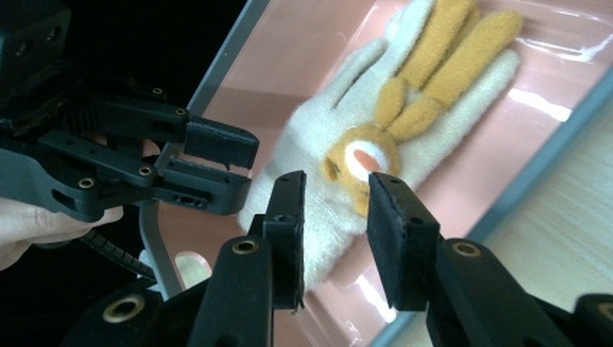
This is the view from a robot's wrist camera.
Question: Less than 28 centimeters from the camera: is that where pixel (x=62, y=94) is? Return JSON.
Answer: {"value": true}

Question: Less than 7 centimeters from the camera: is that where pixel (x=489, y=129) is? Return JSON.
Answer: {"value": false}

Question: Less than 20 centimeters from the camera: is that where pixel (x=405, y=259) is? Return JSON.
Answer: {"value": true}

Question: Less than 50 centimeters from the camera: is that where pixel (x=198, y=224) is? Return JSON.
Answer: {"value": true}

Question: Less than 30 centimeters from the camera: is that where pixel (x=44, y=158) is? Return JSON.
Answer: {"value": true}

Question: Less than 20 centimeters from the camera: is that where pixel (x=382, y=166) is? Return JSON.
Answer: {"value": true}

